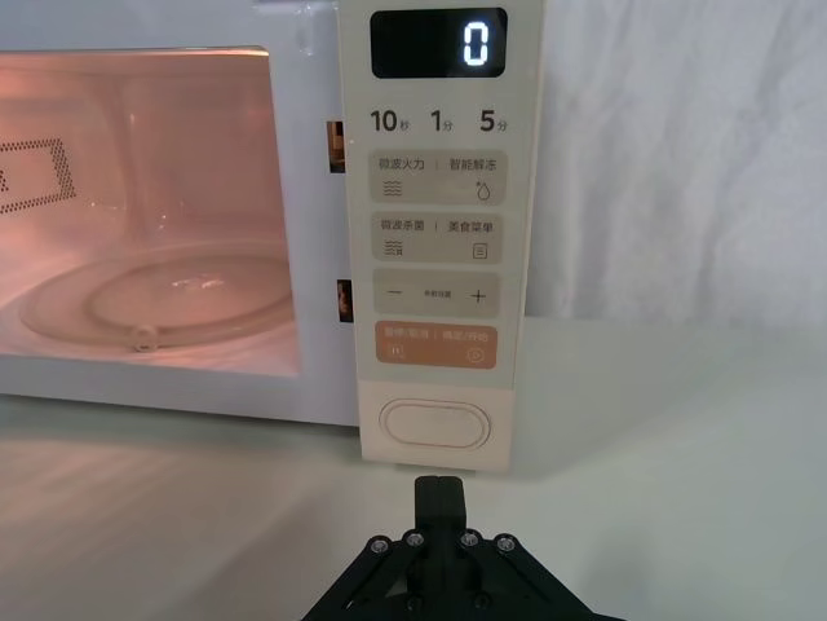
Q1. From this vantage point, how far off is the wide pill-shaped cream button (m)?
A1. 0.266

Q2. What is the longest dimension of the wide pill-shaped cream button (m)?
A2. 0.058

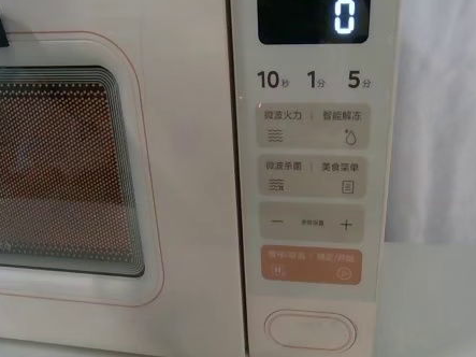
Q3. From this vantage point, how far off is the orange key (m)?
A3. 0.247

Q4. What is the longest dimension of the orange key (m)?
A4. 0.058

